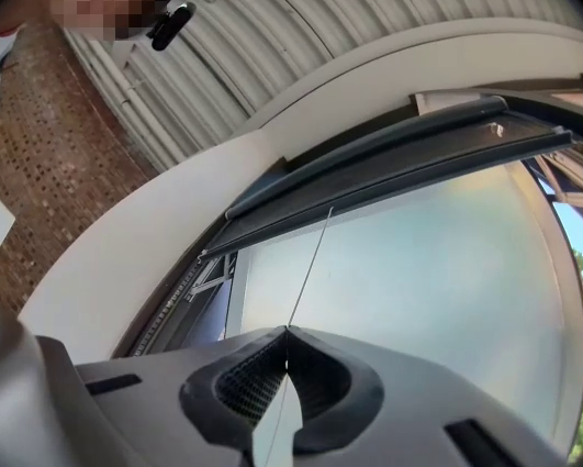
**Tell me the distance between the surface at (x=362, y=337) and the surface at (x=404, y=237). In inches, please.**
about 8.6 in

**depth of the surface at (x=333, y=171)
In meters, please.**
about 0.379 m

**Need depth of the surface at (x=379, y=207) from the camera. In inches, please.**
about 14.6 in

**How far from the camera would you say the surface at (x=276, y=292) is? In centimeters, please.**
about 44.9 cm

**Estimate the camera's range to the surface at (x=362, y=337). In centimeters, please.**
about 27.4 cm

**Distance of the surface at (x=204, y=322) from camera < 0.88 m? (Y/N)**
Y

